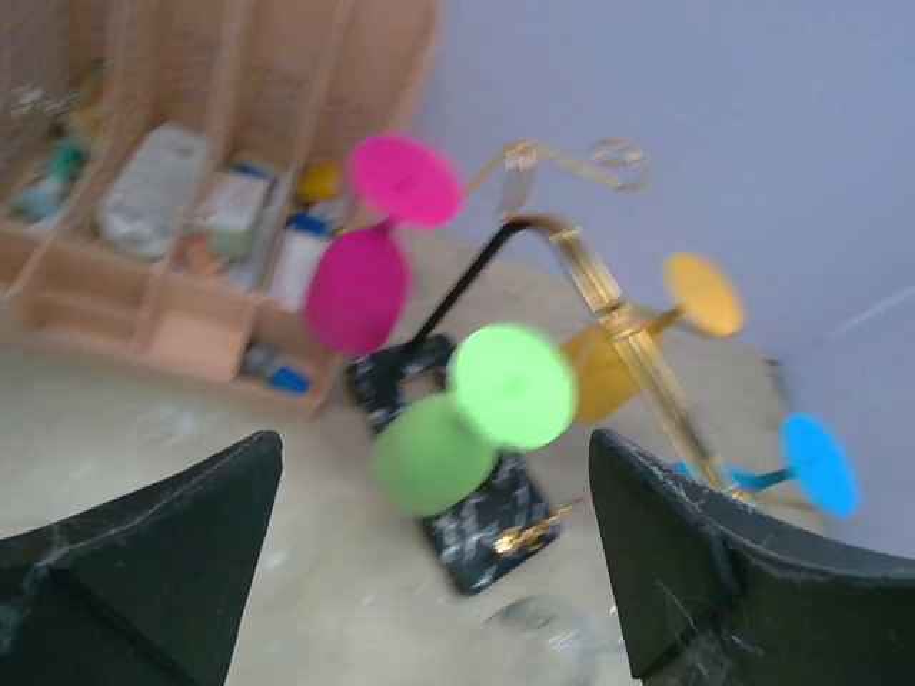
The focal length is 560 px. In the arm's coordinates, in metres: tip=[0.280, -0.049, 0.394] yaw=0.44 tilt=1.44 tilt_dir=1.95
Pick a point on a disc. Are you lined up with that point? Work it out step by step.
Disc: at (706, 296)
Spot straight below the gripper: (240, 626)
Error right in the picture ≈ 0.250 m
Error up in the picture ≈ 0.198 m
Picture right, in the arm's axes = (cos(yaw), sin(yaw)) = (cos(0.44), sin(0.44)) = (0.905, 0.426)
Picture up, in the arm's axes = (-sin(yaw), cos(yaw)) = (-0.426, 0.905)
Move = error right × picture right + error up × picture up = 0.250 × (0.905, 0.426) + 0.198 × (-0.426, 0.905) = (0.142, 0.286) m
New position = tip + move = (0.280, -0.049) + (0.142, 0.286) = (0.422, 0.237) m
Distance to move = √(0.142² + 0.286²) = 0.319 m
Lined up (within 0.02 m)? 0.319 ≥ 0.02, so no
